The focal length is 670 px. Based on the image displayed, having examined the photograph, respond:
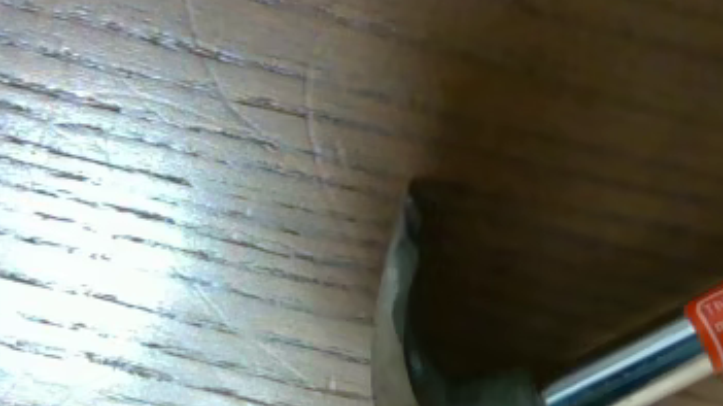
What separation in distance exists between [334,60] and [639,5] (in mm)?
37

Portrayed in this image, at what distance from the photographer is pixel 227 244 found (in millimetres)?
91

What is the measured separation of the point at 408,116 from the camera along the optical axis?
8.3 cm

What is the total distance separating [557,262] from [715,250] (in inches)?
0.86

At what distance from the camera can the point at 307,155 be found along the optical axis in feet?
0.282

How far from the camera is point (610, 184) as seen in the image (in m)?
0.084

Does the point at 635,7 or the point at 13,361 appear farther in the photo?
the point at 13,361

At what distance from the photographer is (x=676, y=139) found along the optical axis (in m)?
0.081

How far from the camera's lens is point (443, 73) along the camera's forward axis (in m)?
0.081

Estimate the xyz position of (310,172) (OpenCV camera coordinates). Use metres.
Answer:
(-0.006, -0.004, 0.087)

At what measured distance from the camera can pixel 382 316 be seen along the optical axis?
89mm

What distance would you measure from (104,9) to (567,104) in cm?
5.6

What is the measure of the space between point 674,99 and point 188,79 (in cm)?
5.9

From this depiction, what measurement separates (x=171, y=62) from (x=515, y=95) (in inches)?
1.63

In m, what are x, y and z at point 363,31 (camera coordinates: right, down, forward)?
(0.001, -0.020, 0.080)

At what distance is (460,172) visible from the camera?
0.279 ft

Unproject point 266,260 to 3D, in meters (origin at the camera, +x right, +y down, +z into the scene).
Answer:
(-0.012, 0.008, 0.091)

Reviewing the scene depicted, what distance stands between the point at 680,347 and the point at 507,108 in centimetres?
3.8

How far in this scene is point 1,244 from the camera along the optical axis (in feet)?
0.305
